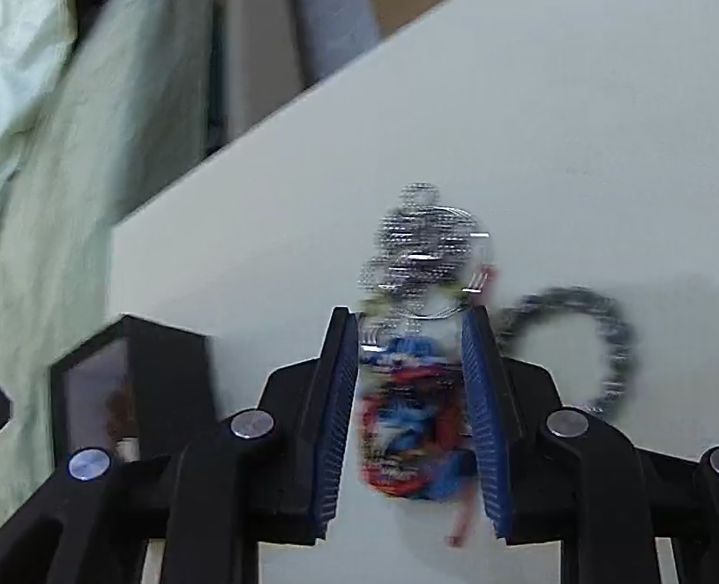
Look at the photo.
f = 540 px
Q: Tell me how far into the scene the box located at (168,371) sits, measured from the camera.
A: 279 mm
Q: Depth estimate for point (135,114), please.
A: 513 mm
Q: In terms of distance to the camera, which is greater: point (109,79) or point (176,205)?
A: point (109,79)
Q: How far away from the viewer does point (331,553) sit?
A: 237 mm
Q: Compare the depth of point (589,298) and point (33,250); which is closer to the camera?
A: point (589,298)
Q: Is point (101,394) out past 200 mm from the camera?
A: yes
